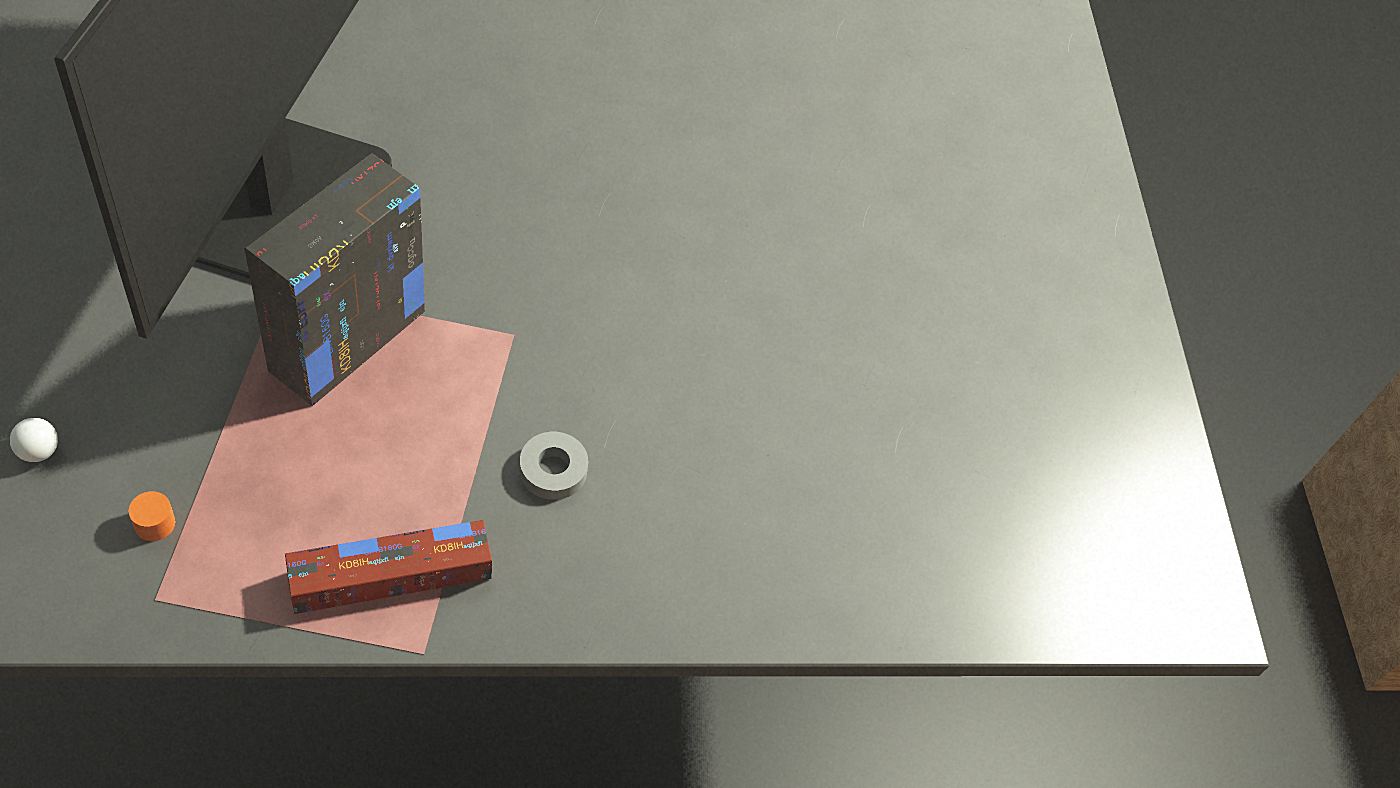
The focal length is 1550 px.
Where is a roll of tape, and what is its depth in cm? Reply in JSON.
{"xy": [548, 481], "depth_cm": 154.3}
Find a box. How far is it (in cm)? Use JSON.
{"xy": [339, 277], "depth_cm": 146.6}
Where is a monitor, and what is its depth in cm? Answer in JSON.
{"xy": [199, 130], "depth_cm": 141.7}
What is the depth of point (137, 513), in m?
1.457
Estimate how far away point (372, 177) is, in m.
1.489
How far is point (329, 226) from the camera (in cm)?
145.0
